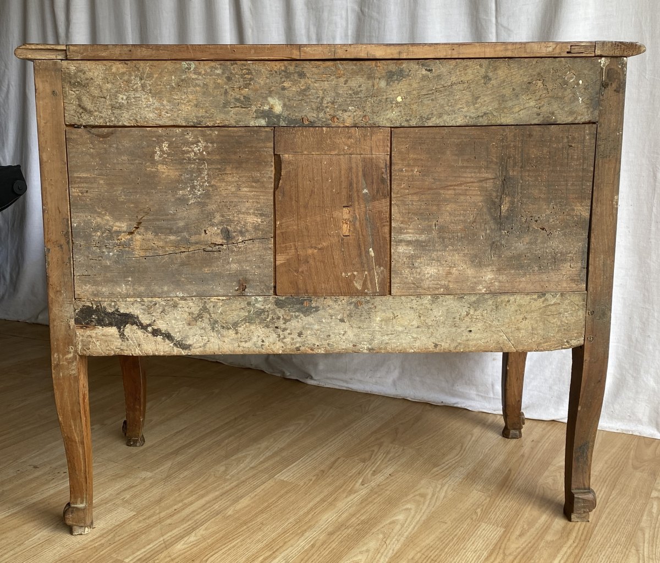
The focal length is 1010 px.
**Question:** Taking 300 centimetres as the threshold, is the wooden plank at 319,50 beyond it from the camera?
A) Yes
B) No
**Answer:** B) No

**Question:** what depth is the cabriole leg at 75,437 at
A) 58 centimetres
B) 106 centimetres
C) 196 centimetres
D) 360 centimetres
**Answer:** C) 196 centimetres

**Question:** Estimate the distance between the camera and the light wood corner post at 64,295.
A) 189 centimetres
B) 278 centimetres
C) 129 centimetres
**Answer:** A) 189 centimetres

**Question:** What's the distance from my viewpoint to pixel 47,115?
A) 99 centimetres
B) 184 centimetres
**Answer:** B) 184 centimetres

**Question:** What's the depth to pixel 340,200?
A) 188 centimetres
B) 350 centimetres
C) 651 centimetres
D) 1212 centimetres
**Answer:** A) 188 centimetres

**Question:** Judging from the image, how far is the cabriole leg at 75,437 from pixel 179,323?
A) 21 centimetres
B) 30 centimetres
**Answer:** B) 30 centimetres

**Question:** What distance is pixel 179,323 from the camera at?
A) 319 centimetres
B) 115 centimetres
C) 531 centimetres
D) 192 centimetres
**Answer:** D) 192 centimetres

